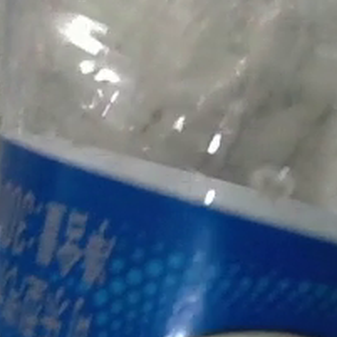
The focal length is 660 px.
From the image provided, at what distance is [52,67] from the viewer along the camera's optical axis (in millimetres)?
104

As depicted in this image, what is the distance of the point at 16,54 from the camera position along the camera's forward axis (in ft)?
0.346

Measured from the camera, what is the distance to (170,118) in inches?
3.94

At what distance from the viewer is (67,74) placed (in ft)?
0.339

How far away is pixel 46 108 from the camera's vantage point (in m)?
0.103

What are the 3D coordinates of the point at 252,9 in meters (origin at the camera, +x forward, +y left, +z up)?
(0.104, -0.013, 0.024)

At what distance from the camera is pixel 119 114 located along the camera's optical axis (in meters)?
0.101

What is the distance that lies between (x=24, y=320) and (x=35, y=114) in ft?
0.154

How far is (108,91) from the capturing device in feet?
0.334

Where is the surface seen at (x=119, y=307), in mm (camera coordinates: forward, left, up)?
(59, 4, -13)

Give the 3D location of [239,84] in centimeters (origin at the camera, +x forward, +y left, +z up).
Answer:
(10.1, -1.0, 1.2)

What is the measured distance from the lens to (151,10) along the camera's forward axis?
10.4 cm

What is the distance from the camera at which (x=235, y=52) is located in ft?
0.335
